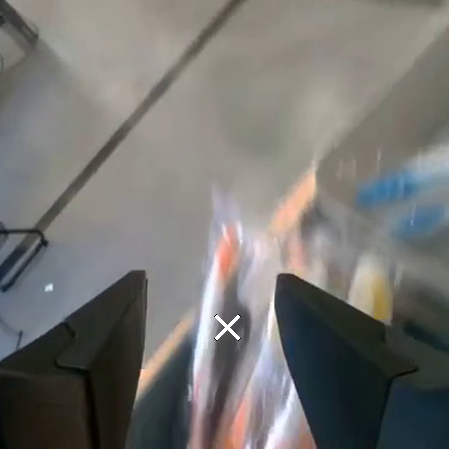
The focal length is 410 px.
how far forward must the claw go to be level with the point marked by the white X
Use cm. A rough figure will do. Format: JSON {"value_cm": 5}
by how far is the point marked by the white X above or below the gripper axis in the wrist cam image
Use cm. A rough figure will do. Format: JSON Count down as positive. {"down_cm": 4}
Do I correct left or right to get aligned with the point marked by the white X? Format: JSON {"value": "right"}
